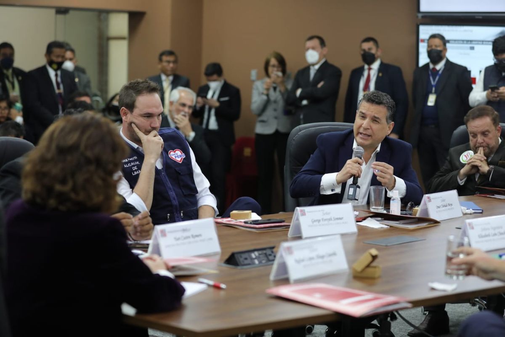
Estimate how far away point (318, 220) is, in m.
5.581
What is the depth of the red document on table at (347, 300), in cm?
375.9
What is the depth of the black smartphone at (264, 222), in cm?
597.0
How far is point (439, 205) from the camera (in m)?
6.577
